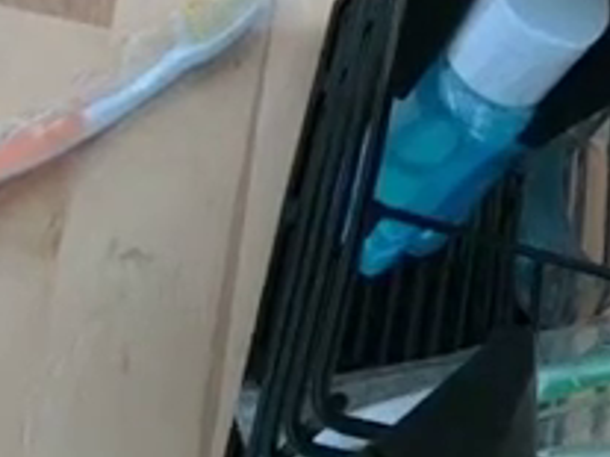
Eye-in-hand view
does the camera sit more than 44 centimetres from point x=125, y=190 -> No
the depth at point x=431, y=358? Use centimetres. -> 19.5 centimetres
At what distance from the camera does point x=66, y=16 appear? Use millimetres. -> 288 millimetres
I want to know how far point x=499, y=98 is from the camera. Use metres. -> 0.163 metres
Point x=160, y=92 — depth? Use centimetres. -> 28.4 centimetres
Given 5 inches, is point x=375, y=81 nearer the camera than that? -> No
